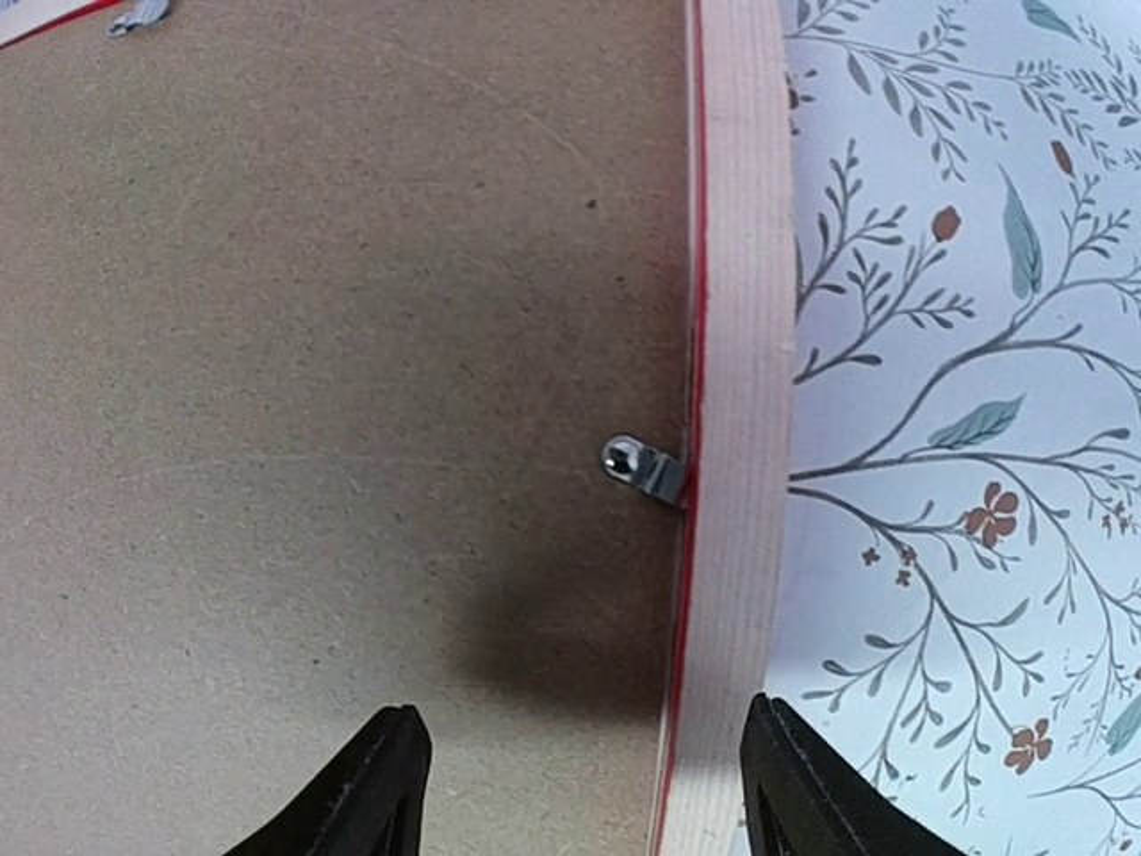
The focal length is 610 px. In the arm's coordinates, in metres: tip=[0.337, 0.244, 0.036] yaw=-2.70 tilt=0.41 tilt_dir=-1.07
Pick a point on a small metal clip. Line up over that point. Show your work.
Small metal clip: at (632, 462)
Going straight down, the gripper lands at: (583, 691)
Gap right in the picture ≈ 0.010 m
Gap up in the picture ≈ 0.045 m
Picture right, in the arm's axes = (cos(yaw), sin(yaw)) = (cos(-2.70), sin(-2.70)) = (-0.904, -0.427)
Picture up, in the arm's axes = (-sin(yaw), cos(yaw)) = (0.427, -0.904)
Move = gap right * picture right + gap up * picture up = 0.010 * (-0.904, -0.427) + 0.045 * (0.427, -0.904) = (0.010, -0.045) m
Target = tip + move = (0.337, 0.244) + (0.010, -0.045) = (0.347, 0.199) m
Distance to move = sqrt(0.010^2 + (-0.045)^2) = 0.046 m
Lined up already (within 0.02 m)? 0.046 >= 0.02, so no
